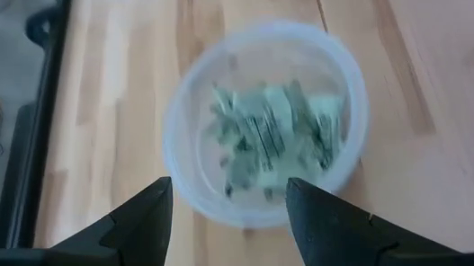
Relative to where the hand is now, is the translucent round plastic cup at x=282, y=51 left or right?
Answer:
Right, that's it.
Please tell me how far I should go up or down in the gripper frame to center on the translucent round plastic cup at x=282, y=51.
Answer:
You'd move 46 mm up.
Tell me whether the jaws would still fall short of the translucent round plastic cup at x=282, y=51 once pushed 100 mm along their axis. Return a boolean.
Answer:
False
